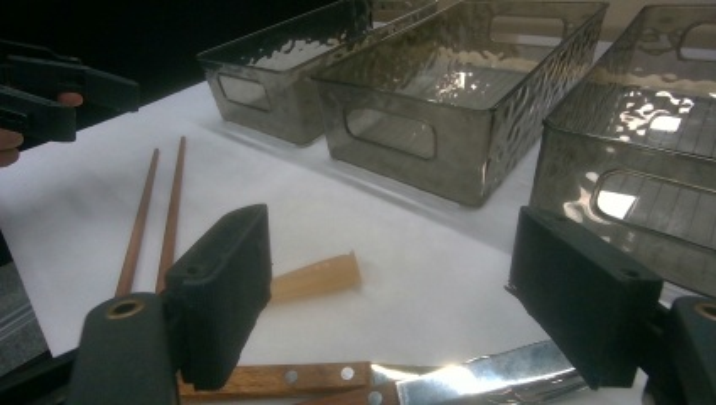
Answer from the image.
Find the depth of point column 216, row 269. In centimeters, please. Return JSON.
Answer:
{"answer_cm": 6.9}
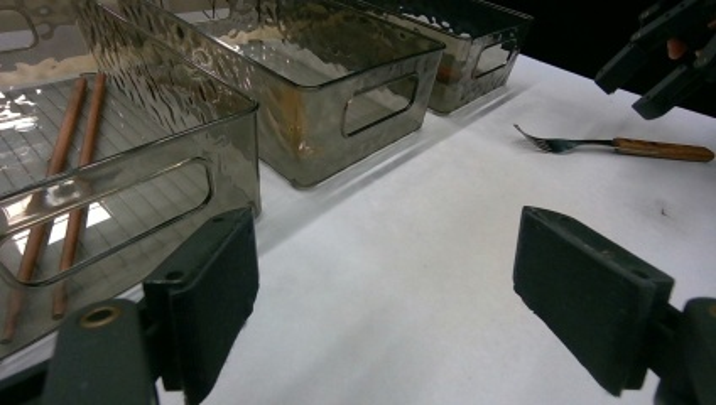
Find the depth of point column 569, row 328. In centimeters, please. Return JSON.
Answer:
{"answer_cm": 8.1}
